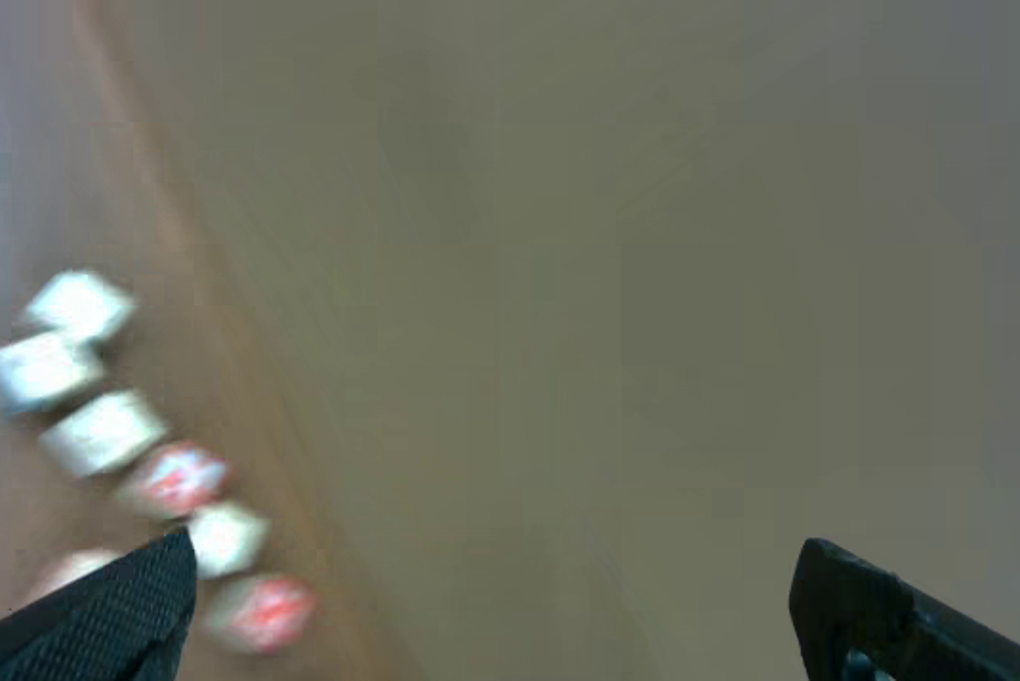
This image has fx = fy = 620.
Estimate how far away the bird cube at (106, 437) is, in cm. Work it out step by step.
Actual span ≈ 3.7 cm
Edges: (86, 407), (124, 464)
Span in pixels = √((124 - 86)² + (464 - 407)²) = 69 px
Depth = focal length · actual span / span in pixels = 620 · 3.7 / 69 = 33.2 cm
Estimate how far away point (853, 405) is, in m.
0.254
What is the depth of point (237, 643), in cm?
36.6
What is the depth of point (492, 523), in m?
0.351
